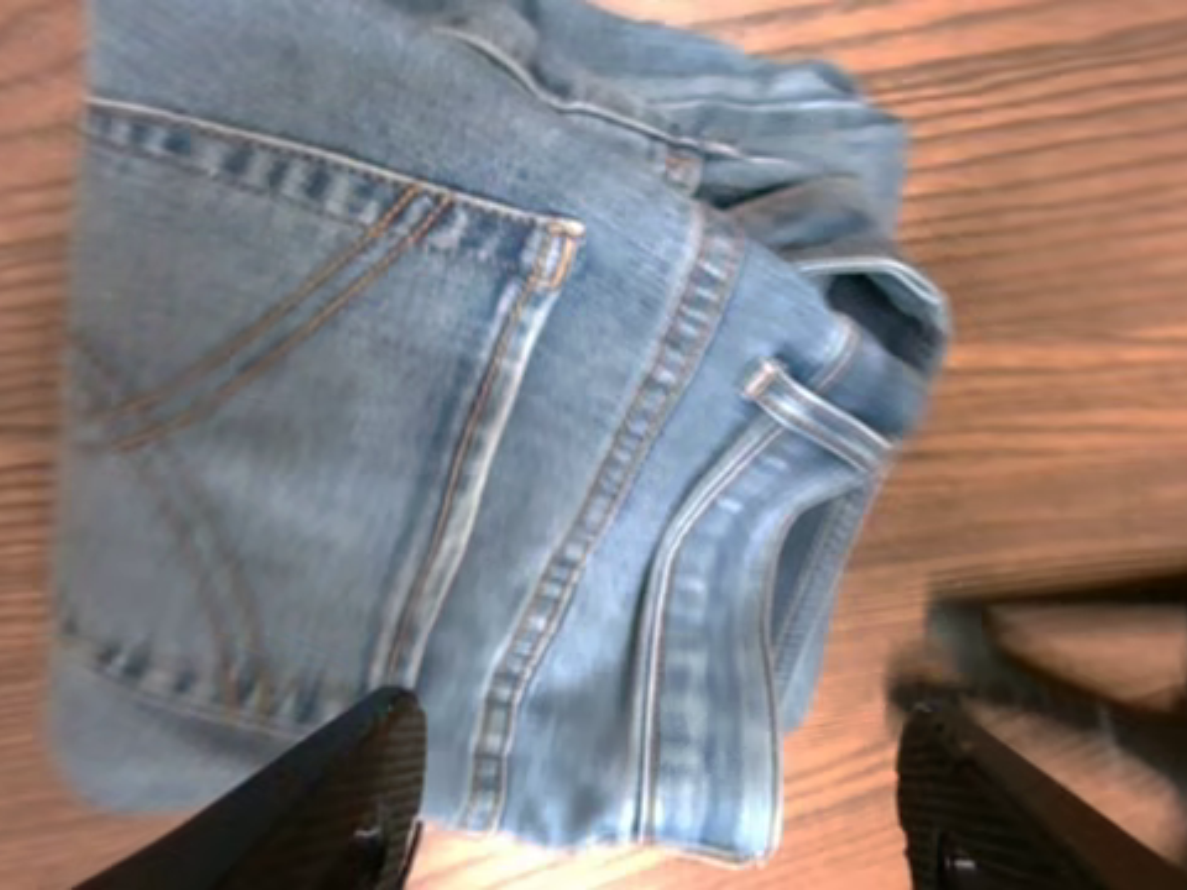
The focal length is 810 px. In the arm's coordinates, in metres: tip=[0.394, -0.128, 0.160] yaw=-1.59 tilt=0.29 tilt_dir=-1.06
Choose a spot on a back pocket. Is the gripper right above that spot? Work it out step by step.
Back pocket: pixel (315, 295)
Where the gripper would land: (534, 406)
Error right in the image ≈ -0.058 m
Error up in the image ≈ 0.033 m
Image right, in the arm's axes = (cos(yaw), sin(yaw)) = (cos(-1.59), sin(-1.59)) = (-0.019, -1.000)
Image up, in the arm's axes = (-sin(yaw), cos(yaw)) = (1.000, -0.019)
Move = error right * image right + error up * image up = -0.058 * (-0.019, -1.000) + 0.033 * (1.000, -0.019) = (0.034, 0.057) m
Goal = tip + move = (0.394, -0.128) + (0.034, 0.057) = (0.428, -0.071) m
Distance to move = sqrt(0.034^2 + 0.057^2) = 0.066 m
Lined up (within 0.02 m)? 0.066 >= 0.02, so no
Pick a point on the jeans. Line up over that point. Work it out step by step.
Jeans: pixel (508, 322)
Where the gripper would land: (534, 406)
Error right in the image ≈ -0.006 m
Error up in the image ≈ 0.025 m
Image right, in the arm's axes = (cos(yaw), sin(yaw)) = (cos(-1.59), sin(-1.59)) = (-0.019, -1.000)
Image up, in the arm's axes = (-sin(yaw), cos(yaw)) = (1.000, -0.019)
Move = error right * image right + error up * image up = -0.006 * (-0.019, -1.000) + 0.025 * (1.000, -0.019) = (0.025, 0.006) m
Goal = tip + move = (0.394, -0.128) + (0.025, 0.006) = (0.419, -0.122) m
Distance to move = sqrt(0.025^2 + 0.006^2) = 0.026 m
Lined up already (within 0.02 m)? 0.026 >= 0.02, so no
